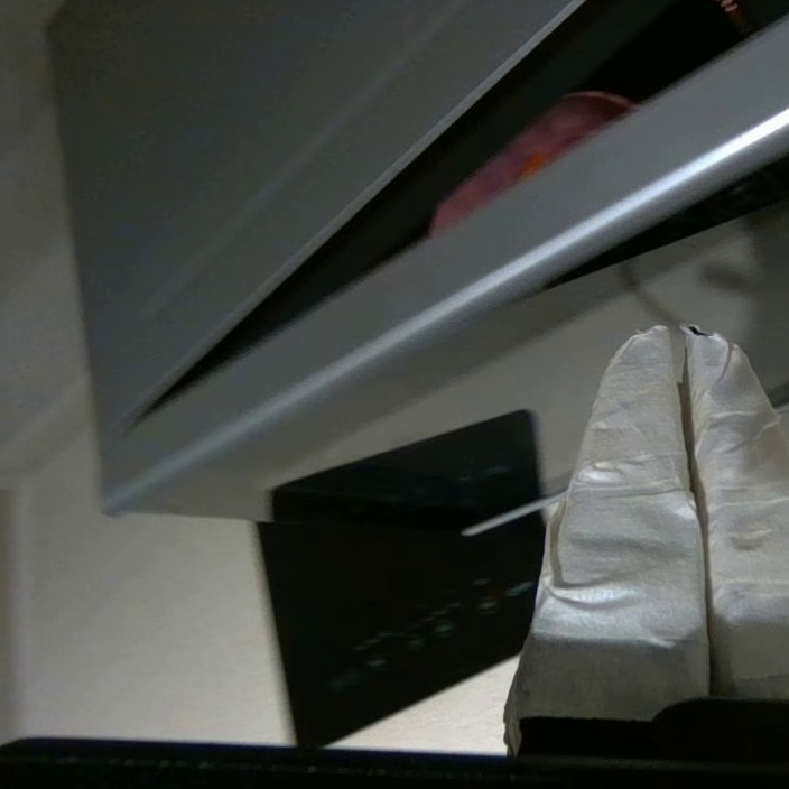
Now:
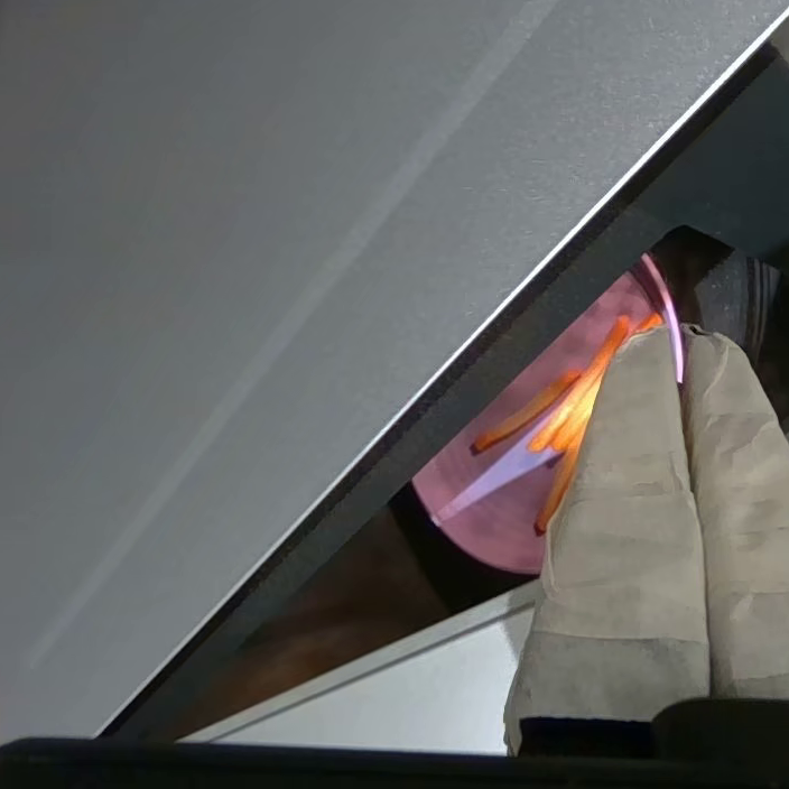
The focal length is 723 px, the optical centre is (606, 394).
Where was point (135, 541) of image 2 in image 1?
[283, 178]
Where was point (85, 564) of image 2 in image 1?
[222, 215]
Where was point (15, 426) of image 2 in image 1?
[148, 148]
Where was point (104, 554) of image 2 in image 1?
[246, 200]
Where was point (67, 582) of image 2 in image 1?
[198, 237]
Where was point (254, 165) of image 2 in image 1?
out of view
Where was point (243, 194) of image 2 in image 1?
out of view
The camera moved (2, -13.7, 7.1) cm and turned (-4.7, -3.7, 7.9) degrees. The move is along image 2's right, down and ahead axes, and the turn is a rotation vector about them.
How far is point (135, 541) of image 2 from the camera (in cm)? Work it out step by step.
Same point in image 1: (283, 178)
Lens distortion: small
Without the rotation = (283, 178) rotated by (4.7, 3.7, -7.9) degrees = (300, 163)
Parallax in y = 163 - 541 = -378 px
Pixels from centre = 163 - 394 = -231 px
Depth = (focal length * move down - pixels from centre * move ahead) / parallax = (723 * (-13.7) - (-231) * 7.1) / (-378) = (-9905.1 - (-1640.1)) / (-378) = -8265 / (-378) = 21.9 cm
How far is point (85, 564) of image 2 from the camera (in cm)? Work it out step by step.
Same point in image 1: (222, 215)
Lens distortion: small
Without the rotation = (222, 215) rotated by (4.7, 3.7, -7.9) degrees = (248, 209)
Parallax in y = 209 - 564 = -355 px
Pixels from centre = 209 - 394 = -185 px
Depth = (focal length * move down - pixels from centre * move ahead) / parallax = (723 * (-13.7) - (-185) * 7.1) / (-355) = (-9905.1 - (-1313.5)) / (-355) = -8591.6 / (-355) = 24.2 cm
